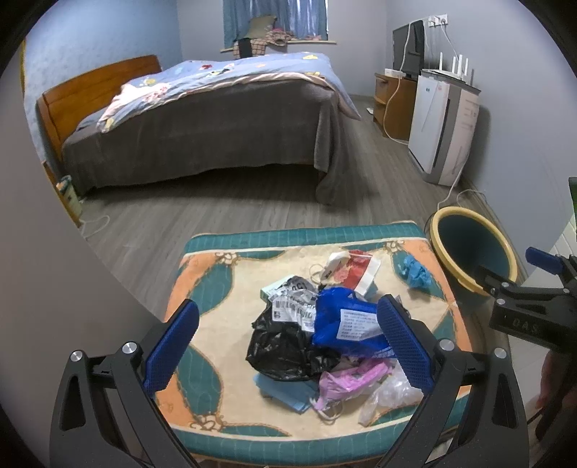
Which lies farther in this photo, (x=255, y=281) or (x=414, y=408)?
(x=255, y=281)

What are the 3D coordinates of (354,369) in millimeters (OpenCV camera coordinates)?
(84, 171, 243)

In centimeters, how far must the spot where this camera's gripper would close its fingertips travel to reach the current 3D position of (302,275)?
25.7

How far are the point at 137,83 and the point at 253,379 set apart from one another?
2.434 meters

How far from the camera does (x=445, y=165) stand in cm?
91.3

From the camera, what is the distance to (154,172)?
984 millimetres

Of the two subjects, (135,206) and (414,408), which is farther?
(135,206)

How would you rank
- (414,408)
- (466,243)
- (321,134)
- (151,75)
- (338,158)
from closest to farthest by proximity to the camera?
(414,408) < (466,243) < (321,134) < (338,158) < (151,75)

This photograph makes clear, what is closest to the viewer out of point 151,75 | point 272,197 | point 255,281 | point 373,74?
point 255,281

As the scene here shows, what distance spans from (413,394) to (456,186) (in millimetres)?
1211

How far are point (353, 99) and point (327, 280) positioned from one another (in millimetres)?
3088

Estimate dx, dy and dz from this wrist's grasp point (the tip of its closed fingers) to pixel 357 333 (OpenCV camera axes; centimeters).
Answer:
(7.7, 7.1, 9.3)

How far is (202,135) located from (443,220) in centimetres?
91.7

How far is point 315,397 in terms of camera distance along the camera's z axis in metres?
0.226

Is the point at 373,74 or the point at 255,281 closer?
the point at 255,281

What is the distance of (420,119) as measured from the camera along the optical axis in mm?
981

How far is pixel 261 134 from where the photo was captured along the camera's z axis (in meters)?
0.786

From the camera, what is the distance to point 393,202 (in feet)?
2.942

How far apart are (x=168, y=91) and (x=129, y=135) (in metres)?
0.318

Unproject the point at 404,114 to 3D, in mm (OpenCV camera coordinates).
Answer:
(849, -907, 1288)

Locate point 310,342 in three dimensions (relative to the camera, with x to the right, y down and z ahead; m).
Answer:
(0.025, 0.122, 0.238)

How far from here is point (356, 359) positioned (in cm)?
25.4

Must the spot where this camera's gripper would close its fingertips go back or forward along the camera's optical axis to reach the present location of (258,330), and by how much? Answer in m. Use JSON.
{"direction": "forward", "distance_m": 0.115}

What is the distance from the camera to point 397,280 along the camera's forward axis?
1.174 feet

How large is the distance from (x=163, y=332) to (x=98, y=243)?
3.844 ft

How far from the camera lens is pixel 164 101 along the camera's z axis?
74.0 centimetres

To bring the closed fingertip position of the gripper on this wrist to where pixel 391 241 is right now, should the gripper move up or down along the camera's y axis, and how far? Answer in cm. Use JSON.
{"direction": "up", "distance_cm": 2.7}
